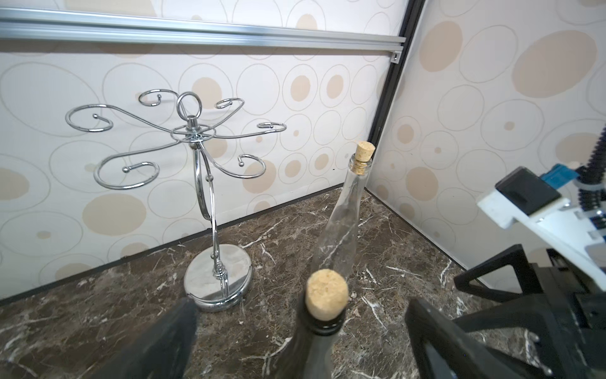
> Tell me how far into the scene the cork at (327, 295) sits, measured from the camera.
11.0 centimeters
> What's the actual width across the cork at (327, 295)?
2.3 centimeters
